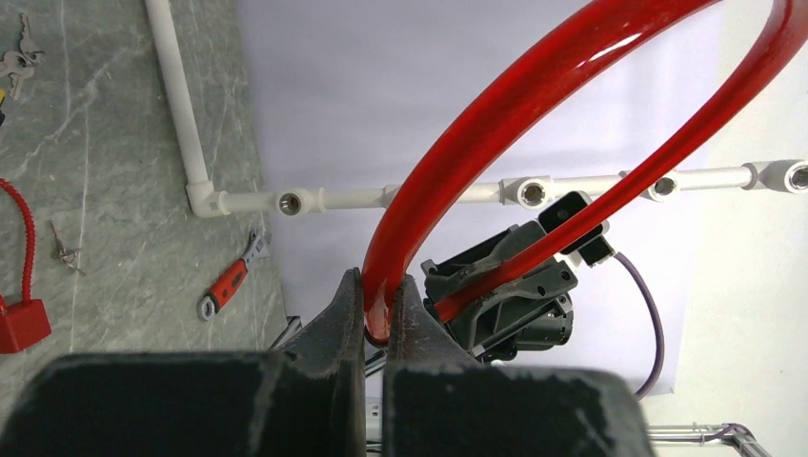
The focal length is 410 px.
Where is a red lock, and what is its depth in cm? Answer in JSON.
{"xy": [24, 319], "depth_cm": 31.4}
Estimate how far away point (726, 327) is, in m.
0.908
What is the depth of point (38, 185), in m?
0.352
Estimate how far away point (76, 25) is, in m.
0.403
